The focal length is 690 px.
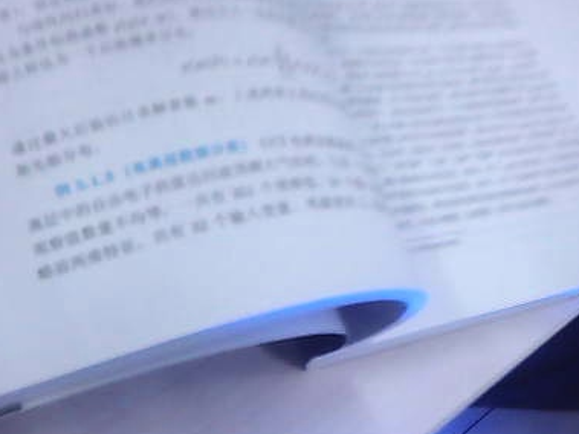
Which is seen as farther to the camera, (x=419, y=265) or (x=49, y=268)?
(x=419, y=265)

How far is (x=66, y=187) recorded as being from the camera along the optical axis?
14.9cm

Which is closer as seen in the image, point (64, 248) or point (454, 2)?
point (64, 248)

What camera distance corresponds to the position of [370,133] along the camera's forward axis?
0.24m

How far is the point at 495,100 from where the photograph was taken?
276 mm

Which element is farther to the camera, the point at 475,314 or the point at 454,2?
the point at 454,2

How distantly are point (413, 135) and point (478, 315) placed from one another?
0.07 metres

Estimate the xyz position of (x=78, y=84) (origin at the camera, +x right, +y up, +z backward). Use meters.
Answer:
(-0.048, 0.030, -0.159)

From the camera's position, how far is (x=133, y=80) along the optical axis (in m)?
0.16

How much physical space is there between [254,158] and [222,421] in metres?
0.08

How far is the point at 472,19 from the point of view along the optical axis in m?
0.29

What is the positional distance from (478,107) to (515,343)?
0.09 meters

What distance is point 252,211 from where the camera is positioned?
150 millimetres

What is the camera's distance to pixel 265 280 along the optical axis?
0.14 m

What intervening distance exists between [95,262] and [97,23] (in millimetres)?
60

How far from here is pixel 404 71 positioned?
264 millimetres

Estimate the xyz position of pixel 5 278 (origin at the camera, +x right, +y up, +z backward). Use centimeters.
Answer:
(-5.9, -1.3, -14.2)

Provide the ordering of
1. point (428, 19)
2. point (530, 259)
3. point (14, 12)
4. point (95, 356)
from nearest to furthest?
point (95, 356) → point (14, 12) → point (530, 259) → point (428, 19)

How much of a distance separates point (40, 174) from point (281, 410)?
0.10m

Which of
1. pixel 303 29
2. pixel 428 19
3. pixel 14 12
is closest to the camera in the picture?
pixel 14 12

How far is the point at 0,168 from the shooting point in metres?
0.15

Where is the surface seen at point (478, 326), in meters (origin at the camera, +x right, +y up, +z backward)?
(0.064, -0.037, -0.233)

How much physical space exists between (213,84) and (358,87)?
3.83 inches
